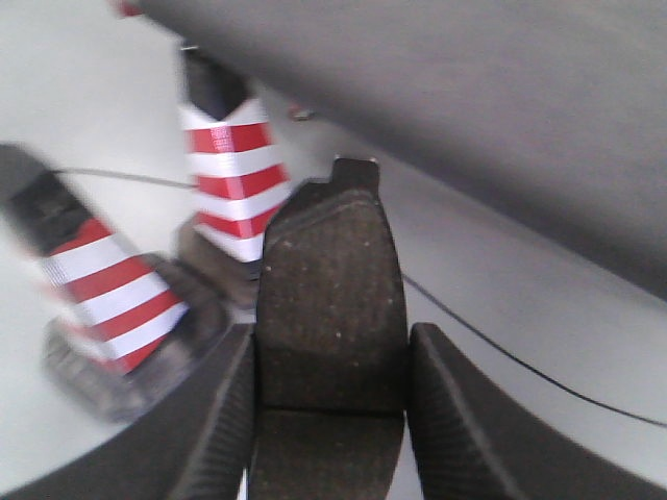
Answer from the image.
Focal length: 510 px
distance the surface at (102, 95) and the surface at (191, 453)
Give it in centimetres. around 204.7 centimetres
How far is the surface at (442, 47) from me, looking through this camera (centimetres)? around 63.9 centimetres
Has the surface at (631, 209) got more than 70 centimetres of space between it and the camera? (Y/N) N
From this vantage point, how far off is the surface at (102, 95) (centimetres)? around 187.2 centimetres
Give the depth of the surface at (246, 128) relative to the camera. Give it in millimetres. around 1060 millimetres
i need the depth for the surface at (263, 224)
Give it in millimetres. around 1263 millimetres
